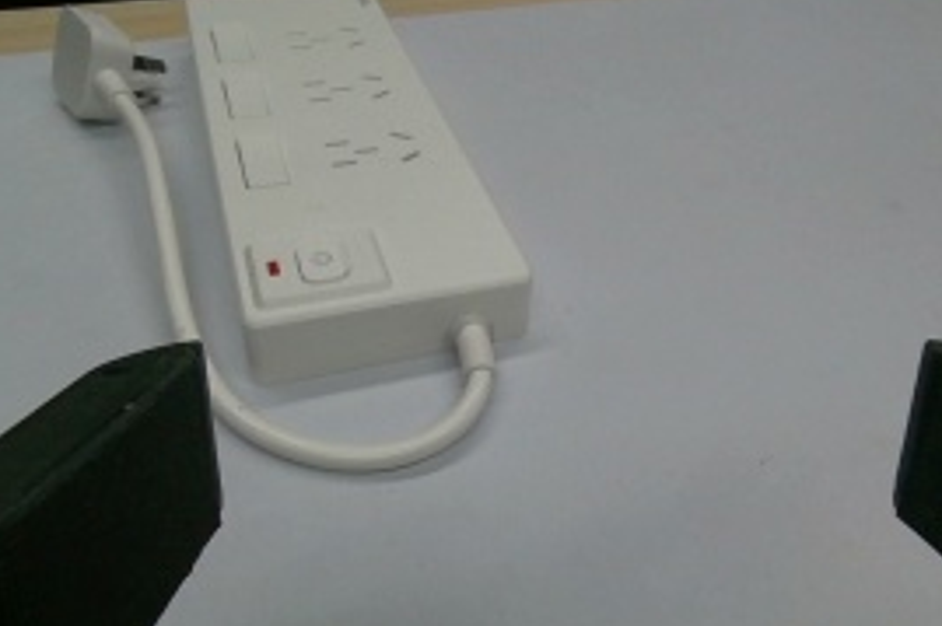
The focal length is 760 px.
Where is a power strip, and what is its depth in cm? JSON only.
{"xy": [376, 253], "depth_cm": 22.6}
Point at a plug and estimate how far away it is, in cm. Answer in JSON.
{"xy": [92, 43], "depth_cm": 28.2}
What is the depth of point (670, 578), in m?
0.19
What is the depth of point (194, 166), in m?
0.29
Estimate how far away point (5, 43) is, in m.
0.38
